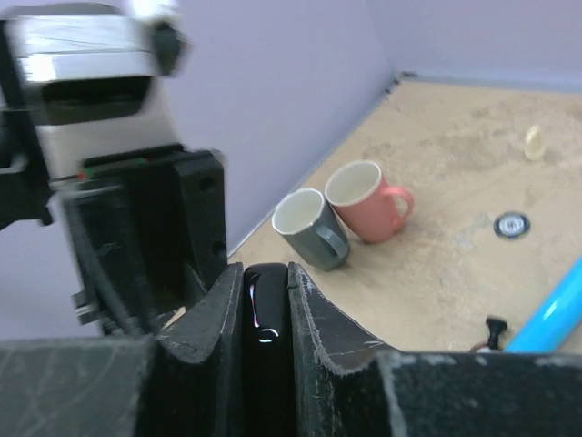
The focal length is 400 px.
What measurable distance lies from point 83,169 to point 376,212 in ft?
1.388

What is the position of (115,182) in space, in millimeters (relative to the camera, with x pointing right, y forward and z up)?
(-74, 162, 15)

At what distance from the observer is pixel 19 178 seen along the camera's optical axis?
0.218m

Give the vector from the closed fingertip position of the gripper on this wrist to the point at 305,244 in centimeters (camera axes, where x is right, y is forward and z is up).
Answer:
(2.7, 39.5, -0.7)

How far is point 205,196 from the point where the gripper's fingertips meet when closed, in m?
0.059

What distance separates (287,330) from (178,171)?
0.329 ft

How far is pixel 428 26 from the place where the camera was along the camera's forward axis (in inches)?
28.88

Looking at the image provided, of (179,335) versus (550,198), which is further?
(550,198)

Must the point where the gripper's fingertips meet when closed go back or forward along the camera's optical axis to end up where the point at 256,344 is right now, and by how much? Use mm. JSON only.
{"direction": "back", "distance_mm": 50}

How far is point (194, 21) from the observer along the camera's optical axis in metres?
0.638

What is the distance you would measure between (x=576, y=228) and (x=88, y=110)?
0.505 metres

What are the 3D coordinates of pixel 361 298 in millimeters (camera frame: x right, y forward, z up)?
(95, 541, -109)

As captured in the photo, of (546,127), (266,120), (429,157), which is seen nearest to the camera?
(546,127)

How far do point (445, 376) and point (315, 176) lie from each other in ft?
2.474

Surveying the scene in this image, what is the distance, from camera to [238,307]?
10.0 centimetres

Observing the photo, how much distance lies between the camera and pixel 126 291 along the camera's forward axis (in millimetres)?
168

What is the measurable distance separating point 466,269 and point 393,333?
0.394 ft

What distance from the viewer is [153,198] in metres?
0.176

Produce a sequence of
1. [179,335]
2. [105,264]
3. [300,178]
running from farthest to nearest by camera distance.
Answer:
1. [300,178]
2. [105,264]
3. [179,335]

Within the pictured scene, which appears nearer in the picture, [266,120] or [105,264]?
[105,264]

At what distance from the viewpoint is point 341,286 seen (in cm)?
57.3

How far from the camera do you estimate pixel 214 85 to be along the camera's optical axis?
0.690m

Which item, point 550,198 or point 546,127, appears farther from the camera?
point 546,127

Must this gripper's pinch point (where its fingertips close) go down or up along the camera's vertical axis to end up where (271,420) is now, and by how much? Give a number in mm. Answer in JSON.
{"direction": "down", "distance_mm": 21}

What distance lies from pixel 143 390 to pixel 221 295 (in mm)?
73

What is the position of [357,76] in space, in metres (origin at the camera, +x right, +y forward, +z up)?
(0.141, 0.848, 0.302)

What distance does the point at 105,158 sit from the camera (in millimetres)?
169
